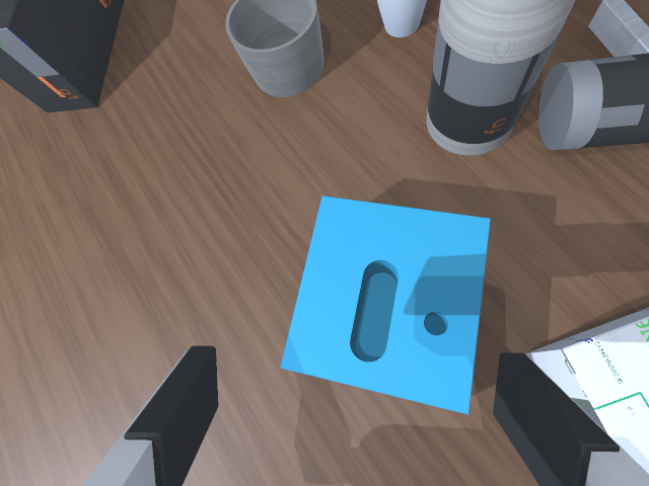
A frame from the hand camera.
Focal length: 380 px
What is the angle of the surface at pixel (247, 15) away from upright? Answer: 3°
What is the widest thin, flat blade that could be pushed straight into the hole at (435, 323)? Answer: 0.5 inches
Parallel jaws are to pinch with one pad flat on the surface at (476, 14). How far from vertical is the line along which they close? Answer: 59°
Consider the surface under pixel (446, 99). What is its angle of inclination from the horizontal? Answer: 90°
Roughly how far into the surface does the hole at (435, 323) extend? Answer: 0.5 inches
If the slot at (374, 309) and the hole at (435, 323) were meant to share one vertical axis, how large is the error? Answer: 1.2 inches
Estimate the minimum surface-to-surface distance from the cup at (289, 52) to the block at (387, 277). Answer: 4.6 inches
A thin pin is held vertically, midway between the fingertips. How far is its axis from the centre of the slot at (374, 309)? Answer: 1.3 inches
